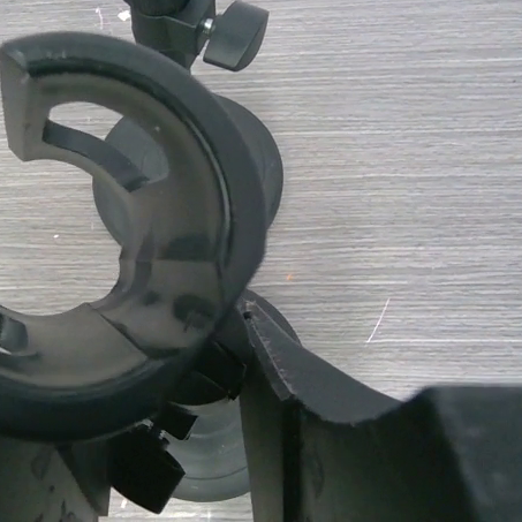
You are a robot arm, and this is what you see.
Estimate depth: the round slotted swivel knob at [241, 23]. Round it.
0.16 meters
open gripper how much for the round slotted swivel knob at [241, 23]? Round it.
0.02 meters
